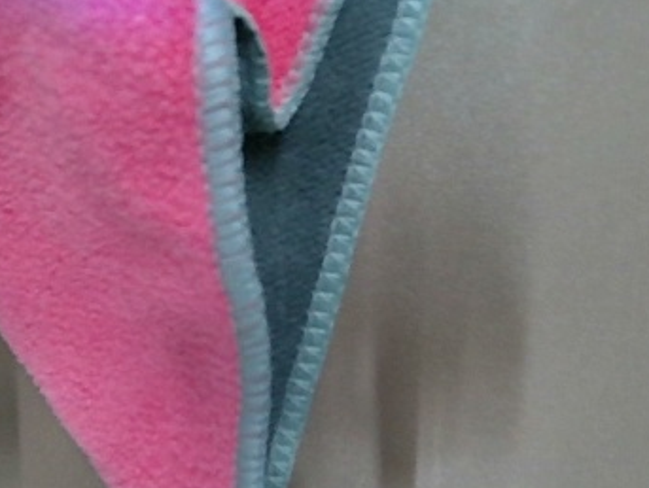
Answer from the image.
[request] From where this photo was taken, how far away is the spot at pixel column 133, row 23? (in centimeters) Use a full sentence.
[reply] The camera sees the spot at pixel column 133, row 23 at a depth of 10.6 cm.
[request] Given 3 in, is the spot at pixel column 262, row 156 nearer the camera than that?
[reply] Nope.
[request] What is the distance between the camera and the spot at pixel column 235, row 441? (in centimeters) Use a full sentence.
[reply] The spot at pixel column 235, row 441 sits 12.7 cm from the camera.
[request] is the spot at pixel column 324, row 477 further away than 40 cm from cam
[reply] Nope.
